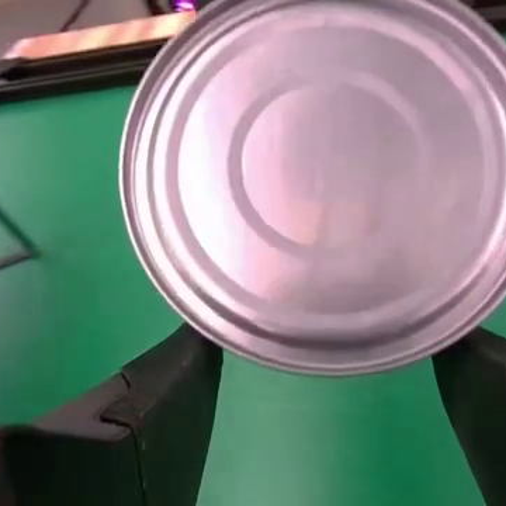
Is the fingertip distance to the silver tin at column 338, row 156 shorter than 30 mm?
no

